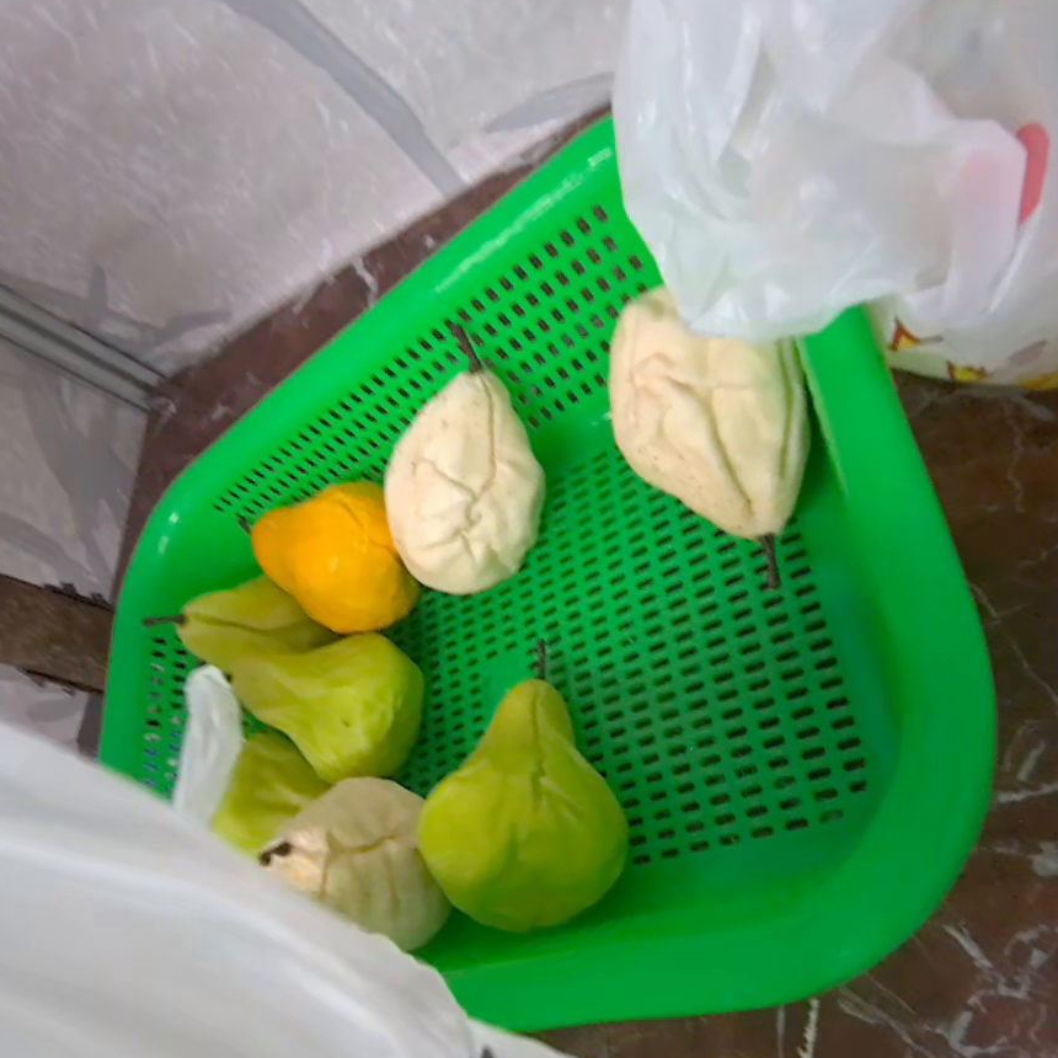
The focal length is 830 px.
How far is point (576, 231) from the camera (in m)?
0.309
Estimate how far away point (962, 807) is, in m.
0.168
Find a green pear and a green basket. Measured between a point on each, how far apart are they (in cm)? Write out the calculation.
Green pear: pixel (524, 822), depth ≈ 28.2 cm
Green basket: pixel (786, 720), depth ≈ 28.7 cm
Offset in the image plane ≈ 9.7 cm
Depth offset = 28.7 - 28.2 = 0.5 cm
Straight-line distance = √(offset in the image plane² + depth offset²) = √(9.7² + 0.5²) = 9.7 cm
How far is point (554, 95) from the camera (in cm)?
47.1
